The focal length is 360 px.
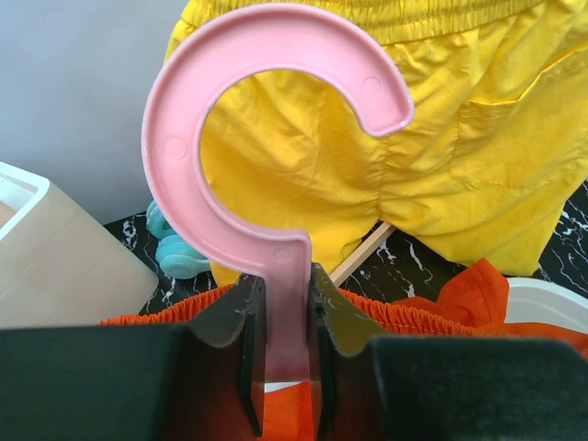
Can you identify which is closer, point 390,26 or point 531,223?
point 390,26

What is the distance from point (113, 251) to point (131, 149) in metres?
0.18

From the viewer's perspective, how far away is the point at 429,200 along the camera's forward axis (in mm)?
520

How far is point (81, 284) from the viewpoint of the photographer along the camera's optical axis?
485 mm

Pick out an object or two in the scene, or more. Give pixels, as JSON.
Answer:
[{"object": "pink hanger", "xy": [170, 156]}]

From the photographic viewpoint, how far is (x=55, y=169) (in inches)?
22.97

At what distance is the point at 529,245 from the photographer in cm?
49.5

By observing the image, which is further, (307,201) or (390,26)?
(307,201)

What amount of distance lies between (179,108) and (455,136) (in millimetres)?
365

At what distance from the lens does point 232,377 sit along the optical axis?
6.0 centimetres

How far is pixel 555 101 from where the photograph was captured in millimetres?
368

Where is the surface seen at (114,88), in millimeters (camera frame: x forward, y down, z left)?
(510, -194, 260)

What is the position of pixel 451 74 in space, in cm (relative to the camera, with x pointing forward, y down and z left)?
(31.2, -13.1, -13.7)

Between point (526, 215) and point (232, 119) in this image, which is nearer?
point (232, 119)

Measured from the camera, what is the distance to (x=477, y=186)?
19.08 inches

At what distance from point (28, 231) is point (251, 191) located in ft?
0.83

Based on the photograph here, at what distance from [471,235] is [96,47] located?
0.58 meters

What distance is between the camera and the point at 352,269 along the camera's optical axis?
23.01 inches
